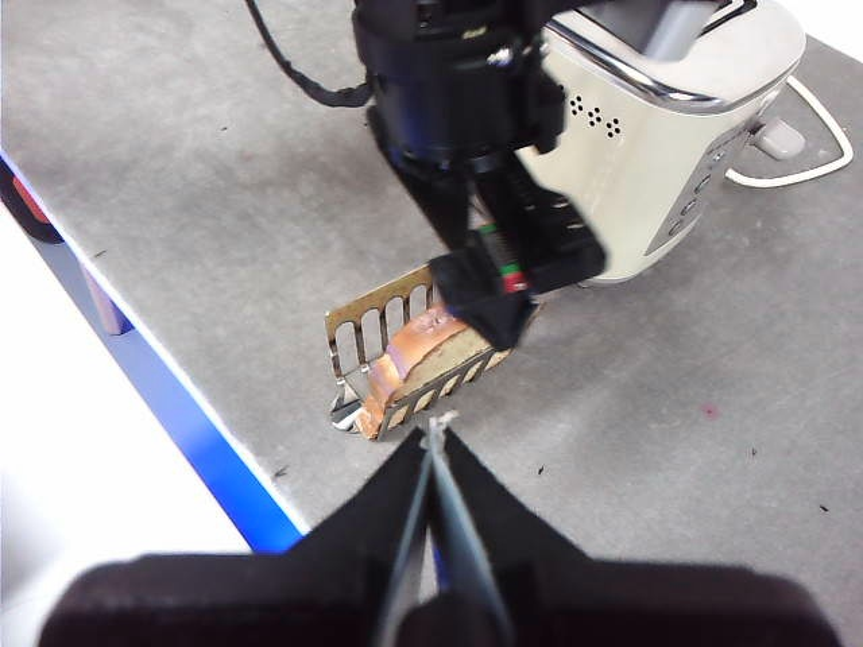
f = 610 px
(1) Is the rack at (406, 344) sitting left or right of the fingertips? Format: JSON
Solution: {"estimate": "left"}
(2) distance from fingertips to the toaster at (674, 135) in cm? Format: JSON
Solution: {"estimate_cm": 27.7}
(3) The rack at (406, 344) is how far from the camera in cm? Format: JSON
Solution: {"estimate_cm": 28.6}
